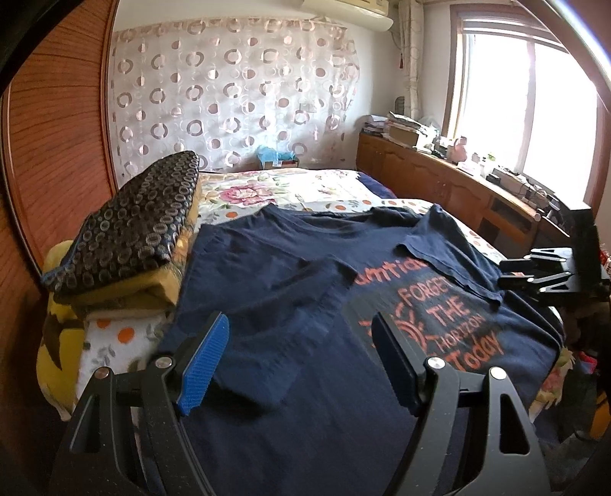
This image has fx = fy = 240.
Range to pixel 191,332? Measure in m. 0.20
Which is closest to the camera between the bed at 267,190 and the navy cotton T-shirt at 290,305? navy cotton T-shirt
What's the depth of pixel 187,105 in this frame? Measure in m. 1.46
